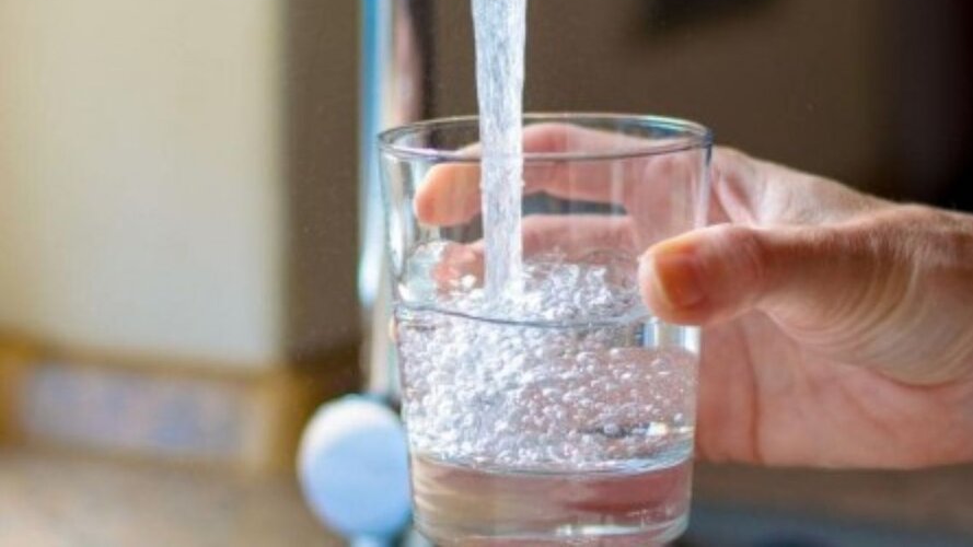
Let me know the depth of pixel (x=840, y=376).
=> 0.85 meters
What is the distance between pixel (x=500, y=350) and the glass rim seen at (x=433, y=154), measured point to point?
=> 0.05 meters
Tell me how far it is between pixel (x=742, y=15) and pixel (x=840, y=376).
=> 0.11 meters
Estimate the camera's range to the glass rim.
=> 0.72 meters
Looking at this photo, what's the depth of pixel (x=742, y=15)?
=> 0.85 meters
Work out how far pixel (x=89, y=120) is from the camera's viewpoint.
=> 0.83 meters
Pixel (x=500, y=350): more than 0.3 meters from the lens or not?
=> Yes
